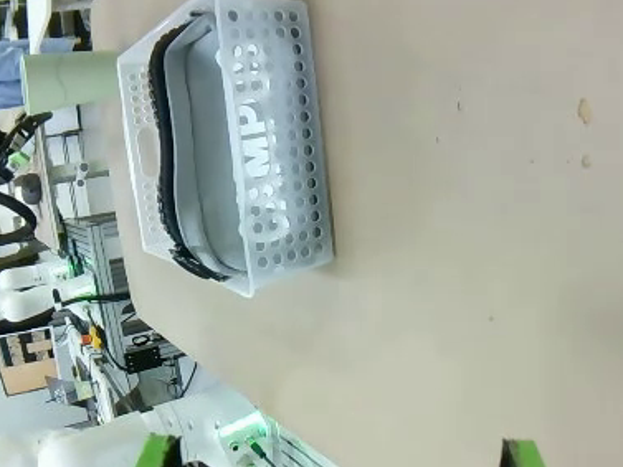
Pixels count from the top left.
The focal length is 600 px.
deeper of the spot at pixel column 189, row 444 and the spot at pixel column 612, row 365 = spot at pixel column 189, row 444
farther from camera (the spot at pixel column 91, row 337 vs the spot at pixel column 473, row 202) = spot at pixel column 91, row 337
farther of the spot at pixel column 106, row 350 and the spot at pixel column 547, row 212 = spot at pixel column 106, row 350
the spot at pixel column 323, row 287 depth estimate (centimetres) = 46.6
measured distance the spot at pixel column 91, row 337 to the spot at pixel column 106, row 350 (centimetres) = 12.7
point-to-point distance the spot at pixel column 547, row 212–the spot at pixel column 323, row 287 (centimetres) = 22.9
